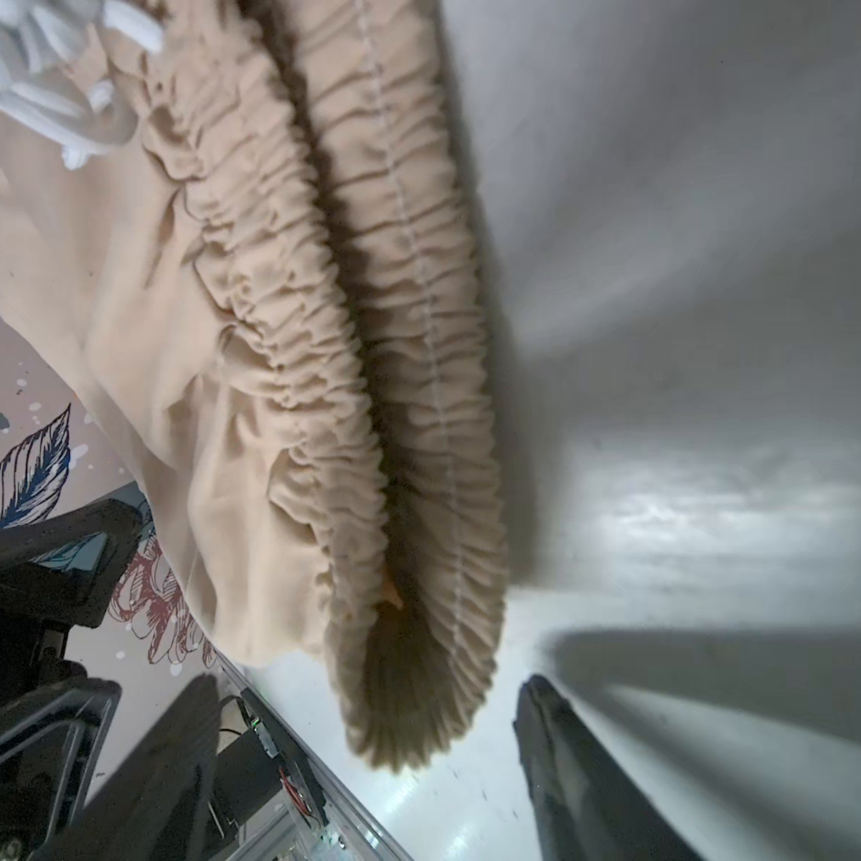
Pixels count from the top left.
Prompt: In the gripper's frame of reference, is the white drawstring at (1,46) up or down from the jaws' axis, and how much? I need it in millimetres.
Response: up 105 millimetres

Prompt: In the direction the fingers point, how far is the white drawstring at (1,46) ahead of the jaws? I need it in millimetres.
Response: about 45 millimetres

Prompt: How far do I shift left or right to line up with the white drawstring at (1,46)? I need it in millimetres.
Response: left 65 millimetres

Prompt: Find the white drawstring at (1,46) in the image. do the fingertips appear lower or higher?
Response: lower

